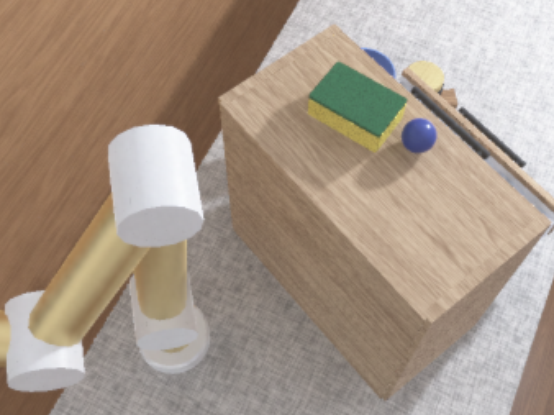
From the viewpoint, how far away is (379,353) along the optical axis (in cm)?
100.6

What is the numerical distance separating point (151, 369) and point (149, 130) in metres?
0.540

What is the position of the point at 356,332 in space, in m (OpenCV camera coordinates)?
(0.113, 0.176, 1.035)

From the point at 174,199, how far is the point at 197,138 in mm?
1354

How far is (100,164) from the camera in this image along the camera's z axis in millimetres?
1540

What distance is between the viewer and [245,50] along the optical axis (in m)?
2.126

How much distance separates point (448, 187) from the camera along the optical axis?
2.911 feet

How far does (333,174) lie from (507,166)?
0.373 metres

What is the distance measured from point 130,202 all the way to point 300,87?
34.1 cm

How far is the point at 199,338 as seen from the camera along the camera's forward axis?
1.141 metres

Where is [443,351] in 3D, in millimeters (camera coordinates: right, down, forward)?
(265, 230, 1166)

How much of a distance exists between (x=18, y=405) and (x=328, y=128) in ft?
3.572

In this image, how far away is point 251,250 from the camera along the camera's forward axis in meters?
1.248

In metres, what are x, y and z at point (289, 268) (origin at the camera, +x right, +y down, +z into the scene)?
(0.019, 0.093, 1.124)

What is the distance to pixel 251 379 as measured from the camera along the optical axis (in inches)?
45.12

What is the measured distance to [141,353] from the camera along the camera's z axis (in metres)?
1.133

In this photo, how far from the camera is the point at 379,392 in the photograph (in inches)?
44.00
